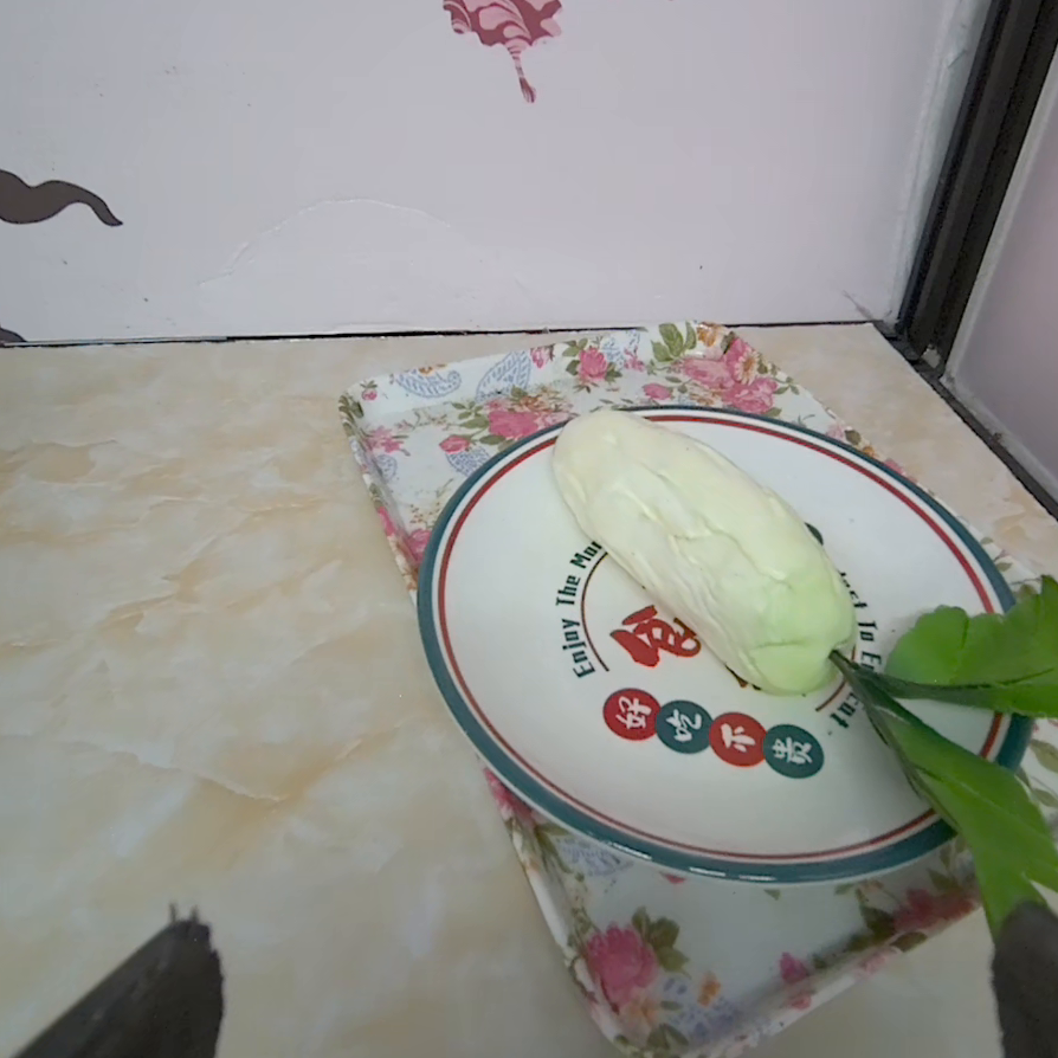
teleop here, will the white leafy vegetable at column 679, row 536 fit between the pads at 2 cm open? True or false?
False.
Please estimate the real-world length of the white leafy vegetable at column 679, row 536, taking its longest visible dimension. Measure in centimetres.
Roughly 12.6 cm at its longest.
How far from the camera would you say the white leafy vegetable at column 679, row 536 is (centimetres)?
Close to 26.6 cm.
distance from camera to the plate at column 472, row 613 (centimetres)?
Depth: 26.9 cm.
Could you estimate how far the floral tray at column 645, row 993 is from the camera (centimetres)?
Looks like 19.7 cm.
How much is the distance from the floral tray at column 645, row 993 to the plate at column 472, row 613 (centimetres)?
About 12.0 cm, straight-line.
